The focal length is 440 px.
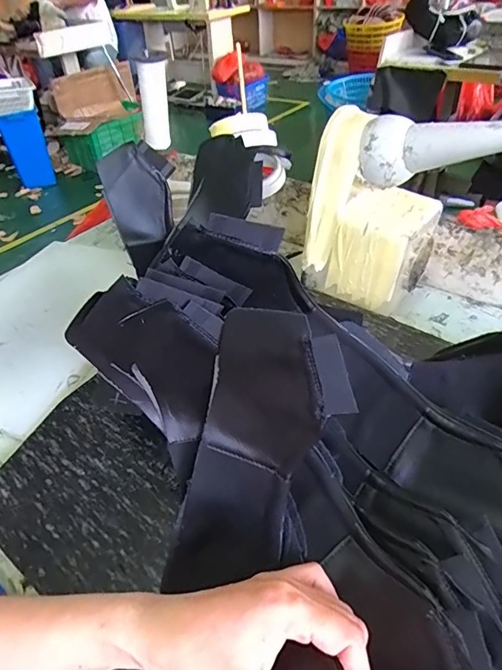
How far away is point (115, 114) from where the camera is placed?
7.690ft

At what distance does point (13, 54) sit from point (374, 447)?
2.27 m

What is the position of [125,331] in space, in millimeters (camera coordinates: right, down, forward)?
(-79, -2, 275)

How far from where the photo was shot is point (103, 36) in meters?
2.00

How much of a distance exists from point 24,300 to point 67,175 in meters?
2.38

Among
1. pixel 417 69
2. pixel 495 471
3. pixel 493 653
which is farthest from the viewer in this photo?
pixel 417 69

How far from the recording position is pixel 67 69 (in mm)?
2129

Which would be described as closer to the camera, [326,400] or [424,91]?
[326,400]

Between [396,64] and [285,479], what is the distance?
69.68 inches

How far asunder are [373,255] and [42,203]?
251.1 centimetres

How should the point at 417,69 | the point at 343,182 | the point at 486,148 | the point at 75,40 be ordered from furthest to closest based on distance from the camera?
the point at 75,40, the point at 417,69, the point at 343,182, the point at 486,148

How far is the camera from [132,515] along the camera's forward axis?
348mm

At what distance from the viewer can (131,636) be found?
23.2cm

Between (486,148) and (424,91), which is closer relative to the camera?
(486,148)

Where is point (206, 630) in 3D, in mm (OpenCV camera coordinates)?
(-23, 152, 226)

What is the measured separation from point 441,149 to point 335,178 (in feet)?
0.34

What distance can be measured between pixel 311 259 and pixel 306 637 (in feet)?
1.30

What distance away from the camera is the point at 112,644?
0.24 metres

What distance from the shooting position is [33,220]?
8.067 ft

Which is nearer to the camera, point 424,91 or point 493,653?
point 493,653

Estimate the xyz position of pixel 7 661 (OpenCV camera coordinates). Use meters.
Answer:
(-0.137, 0.184, 0.247)

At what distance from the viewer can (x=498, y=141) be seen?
0.38 metres

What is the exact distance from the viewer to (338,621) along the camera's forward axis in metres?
0.22
